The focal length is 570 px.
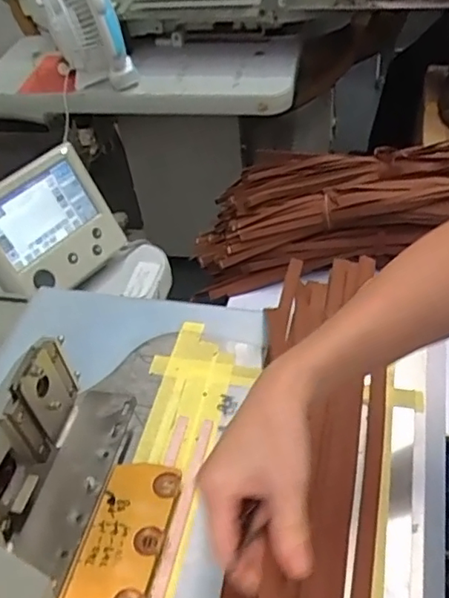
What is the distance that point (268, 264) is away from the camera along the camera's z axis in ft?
3.797

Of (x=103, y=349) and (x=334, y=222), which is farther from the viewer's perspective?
(x=334, y=222)

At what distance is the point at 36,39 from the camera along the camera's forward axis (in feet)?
5.500

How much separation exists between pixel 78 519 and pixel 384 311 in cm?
29.1

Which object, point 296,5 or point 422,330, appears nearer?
point 422,330

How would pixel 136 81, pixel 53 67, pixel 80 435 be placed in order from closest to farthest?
pixel 80 435
pixel 136 81
pixel 53 67

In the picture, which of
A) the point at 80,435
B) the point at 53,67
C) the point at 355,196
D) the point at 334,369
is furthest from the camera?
the point at 53,67

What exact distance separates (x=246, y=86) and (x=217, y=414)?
3.247 feet

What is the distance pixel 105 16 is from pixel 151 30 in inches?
10.03

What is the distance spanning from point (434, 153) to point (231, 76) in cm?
51.5

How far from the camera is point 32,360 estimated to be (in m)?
0.462

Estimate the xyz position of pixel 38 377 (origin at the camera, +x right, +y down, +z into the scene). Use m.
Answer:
(-0.150, 0.064, 0.466)

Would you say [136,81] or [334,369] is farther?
[136,81]

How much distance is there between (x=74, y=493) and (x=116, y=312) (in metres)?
0.260

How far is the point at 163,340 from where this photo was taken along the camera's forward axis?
62.7 centimetres

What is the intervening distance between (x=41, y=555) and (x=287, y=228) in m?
0.820

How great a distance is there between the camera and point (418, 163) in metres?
1.161

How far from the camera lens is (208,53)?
146.9 centimetres

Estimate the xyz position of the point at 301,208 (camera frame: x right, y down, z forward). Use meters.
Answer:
(0.150, -0.172, 1.128)

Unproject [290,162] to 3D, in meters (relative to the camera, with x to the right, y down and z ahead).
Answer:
(0.143, -0.289, 1.262)

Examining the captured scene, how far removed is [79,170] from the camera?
2.789ft

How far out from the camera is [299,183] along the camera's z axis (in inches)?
46.58

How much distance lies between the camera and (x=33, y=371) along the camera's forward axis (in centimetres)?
46.2
